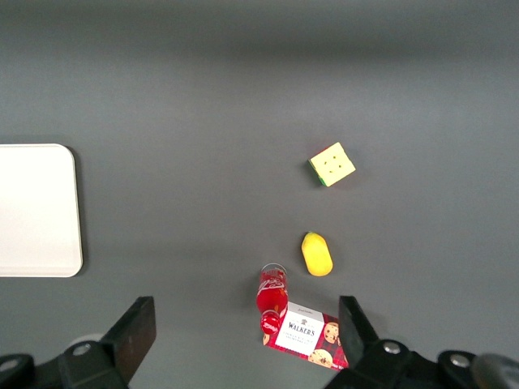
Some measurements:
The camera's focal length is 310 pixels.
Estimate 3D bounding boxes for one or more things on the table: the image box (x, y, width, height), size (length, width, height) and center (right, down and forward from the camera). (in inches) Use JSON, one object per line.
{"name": "yellow plastic object", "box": [302, 232, 31, 44], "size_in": [3.1, 1.8, 1.9], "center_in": [4.1, 4.2, 22.9]}

